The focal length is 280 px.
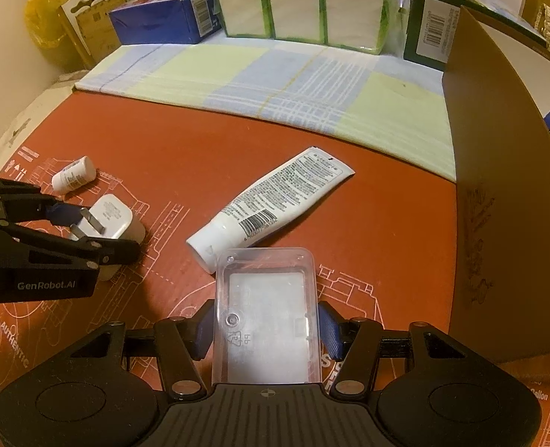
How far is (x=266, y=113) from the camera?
0.865 feet

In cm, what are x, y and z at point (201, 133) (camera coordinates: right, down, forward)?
(-7.2, -9.0, 26.2)

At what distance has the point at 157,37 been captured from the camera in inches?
15.62

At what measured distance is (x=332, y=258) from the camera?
0.186m

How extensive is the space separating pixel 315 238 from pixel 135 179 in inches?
6.86

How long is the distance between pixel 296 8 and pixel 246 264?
1.193 feet

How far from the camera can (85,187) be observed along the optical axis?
0.243 m

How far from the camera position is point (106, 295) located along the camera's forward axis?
18.2cm

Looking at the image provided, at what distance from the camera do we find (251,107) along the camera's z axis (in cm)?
27.1

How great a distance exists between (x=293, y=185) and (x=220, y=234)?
6.9cm

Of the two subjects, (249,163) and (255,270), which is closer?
(255,270)

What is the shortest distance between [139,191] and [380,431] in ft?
0.814

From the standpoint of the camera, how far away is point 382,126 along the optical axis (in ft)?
0.807

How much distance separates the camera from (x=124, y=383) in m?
0.051

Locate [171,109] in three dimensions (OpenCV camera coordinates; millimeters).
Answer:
(-120, -135, 293)

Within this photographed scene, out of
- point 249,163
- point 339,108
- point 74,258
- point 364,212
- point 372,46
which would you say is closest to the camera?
point 74,258

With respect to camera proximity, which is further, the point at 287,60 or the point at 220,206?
the point at 287,60
